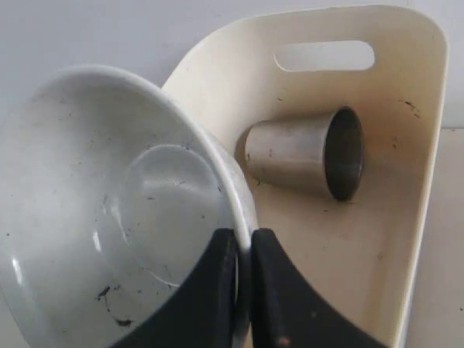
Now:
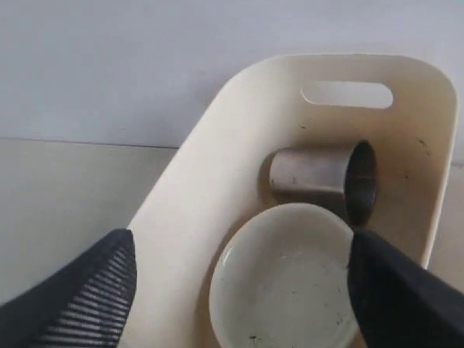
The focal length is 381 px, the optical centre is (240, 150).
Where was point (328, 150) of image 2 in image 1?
[308, 121]
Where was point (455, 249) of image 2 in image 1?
[449, 219]
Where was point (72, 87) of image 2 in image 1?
[29, 71]
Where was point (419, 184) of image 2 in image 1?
[408, 152]
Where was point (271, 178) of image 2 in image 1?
[247, 152]
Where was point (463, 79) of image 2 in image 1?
[452, 30]
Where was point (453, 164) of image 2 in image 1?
[444, 127]
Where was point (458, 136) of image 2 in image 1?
[448, 96]
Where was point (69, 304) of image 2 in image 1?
on the gripper
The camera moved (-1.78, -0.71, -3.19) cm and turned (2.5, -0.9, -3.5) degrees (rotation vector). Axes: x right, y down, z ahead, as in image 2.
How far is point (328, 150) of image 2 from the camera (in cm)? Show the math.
In image 1: (308, 121)
Lens distortion: small
With the camera's turn undone = (308, 121) rotated by (-2.5, 0.9, 3.5) degrees = (315, 142)
Shift in x = 315 - 328 = -13 px
Pixels from centre = 315 - 240 = 75 px
Depth = (focal length * move right - pixels from centre * move ahead) / shift = (381 * (-1.78) - 75 * (-3.19)) / (-13) = (-678.18 - (-239.25)) / (-13) = -438.93 / (-13) = 33.8 cm
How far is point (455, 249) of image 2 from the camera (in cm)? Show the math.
In image 1: (449, 219)
Lens distortion: small
With the camera's turn undone = (449, 219) rotated by (-2.5, 0.9, 3.5) degrees = (454, 250)
Shift in x = 454 - 455 = -1 px, too small to triangulate
Depth by eye ≈ 31.5 cm
